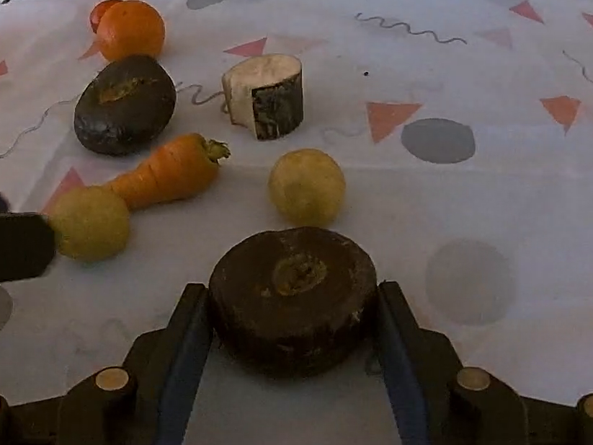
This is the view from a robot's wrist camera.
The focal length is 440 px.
(1) In OpenGL-style texture coordinates with v = 0 at the bottom of the image, which has the greater v, the dark brown disc-shaped fruit at (290, 296) or the carrot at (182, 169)?
Solution: the carrot
(2) Suppose a depth-based mist overlay is applied to the picture. Which of the dark brown disc-shaped fruit at (290, 296) or the carrot would be hidden more by the mist?
Solution: the carrot
(3) Suppose the camera were aimed squarely at the dark brown disc-shaped fruit at (290, 296). Which way, right or left, should it pan to center the carrot?
Solution: left
(4) Someone ordered these by distance from the lens, farthest first: the dark brown disc-shaped fruit at (290, 296), then the carrot. Is that correct or wrong?
Solution: wrong
(5) Suppose two grippers wait at opposite side edges of the image. Which one, left or right, has the longer reach to the carrot?
Solution: right
(6) If the photo is trimmed a little at a time from the top, which of the dark brown disc-shaped fruit at (290, 296) or the carrot gets cut off first?
Solution: the carrot
